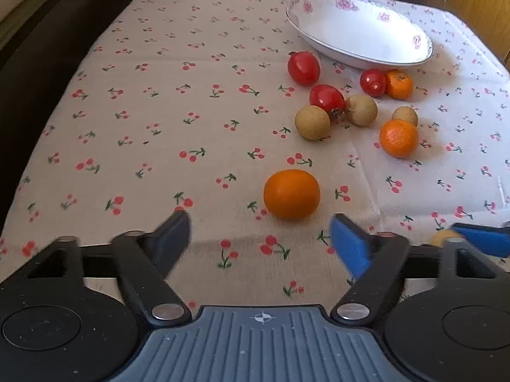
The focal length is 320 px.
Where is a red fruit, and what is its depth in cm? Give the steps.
Location: (304, 70)
Edges: (287, 71), (319, 65)
Size in pixels = sqrt((319 - 287)^2 + (71 - 65)^2) = 33 px
Actual size ≈ 3.1 cm
Depth = focal length * actual size / size in pixels = 320 * 3.1 / 33 = 30.1 cm
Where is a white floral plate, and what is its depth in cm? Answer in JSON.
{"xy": [355, 30], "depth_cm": 38.5}
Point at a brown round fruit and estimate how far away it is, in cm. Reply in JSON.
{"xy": [402, 114], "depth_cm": 26.1}
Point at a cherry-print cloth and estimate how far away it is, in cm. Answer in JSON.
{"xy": [178, 110], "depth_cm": 26.0}
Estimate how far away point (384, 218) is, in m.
0.210
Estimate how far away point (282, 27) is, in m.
0.386
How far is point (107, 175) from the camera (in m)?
0.208
